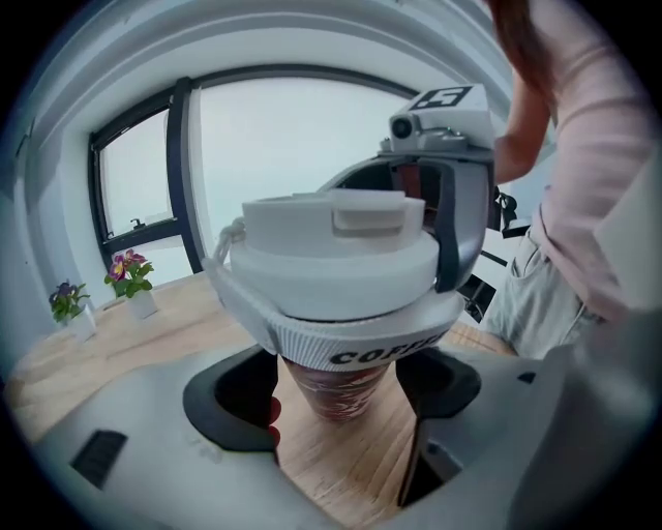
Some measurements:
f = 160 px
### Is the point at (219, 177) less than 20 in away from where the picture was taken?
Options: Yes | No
No

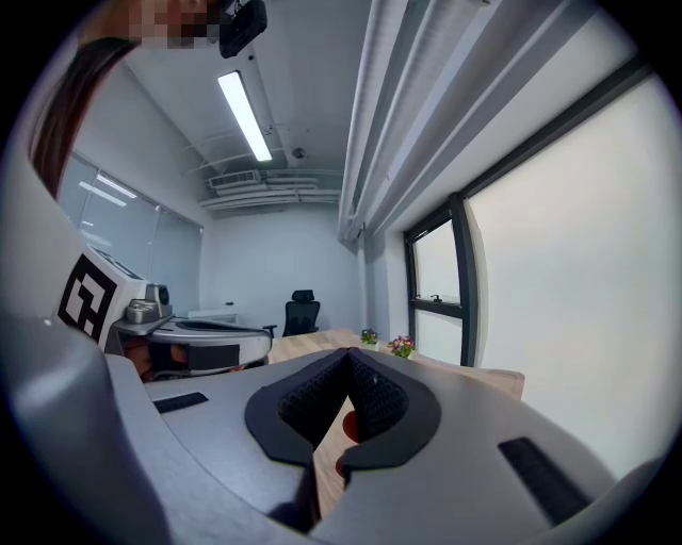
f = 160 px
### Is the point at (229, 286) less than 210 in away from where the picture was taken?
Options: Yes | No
Yes

